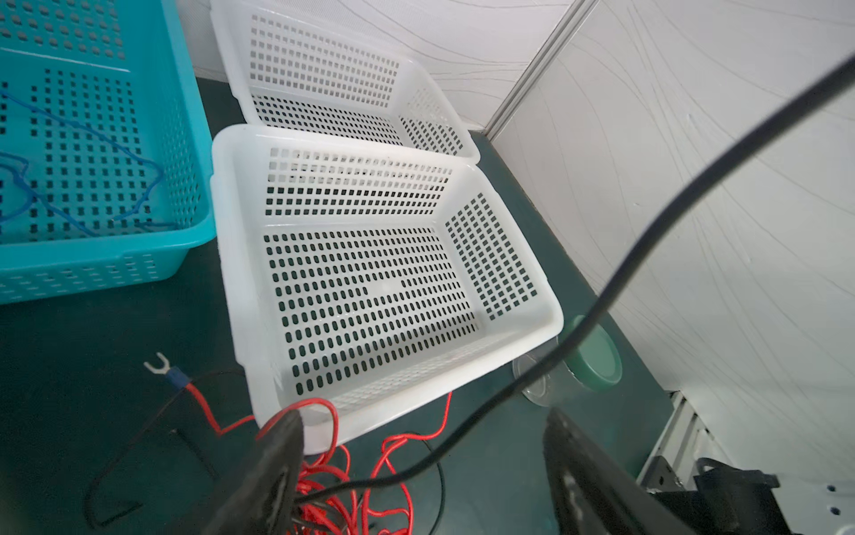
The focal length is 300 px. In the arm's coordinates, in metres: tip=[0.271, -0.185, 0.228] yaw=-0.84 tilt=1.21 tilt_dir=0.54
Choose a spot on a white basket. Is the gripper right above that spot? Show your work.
White basket: at (384, 279)
Going straight down, the gripper lands at: (291, 491)
Error right in the image ≈ 0.059 m
Error up in the image ≈ 0.210 m
Image right, in the arm's axes = (cos(yaw), sin(yaw)) = (cos(-0.84), sin(-0.84)) = (0.667, -0.745)
Image up, in the arm's axes = (-sin(yaw), cos(yaw)) = (0.745, 0.667)
Move = error right * image right + error up * image up = 0.059 * (0.667, -0.745) + 0.210 * (0.745, 0.667) = (0.196, 0.096) m
Goal = tip + move = (0.271, -0.185) + (0.196, 0.096) = (0.467, -0.089) m
Distance to move = sqrt(0.196^2 + 0.096^2) = 0.218 m
Lined up (within 0.02 m)? 0.218 >= 0.02, so no
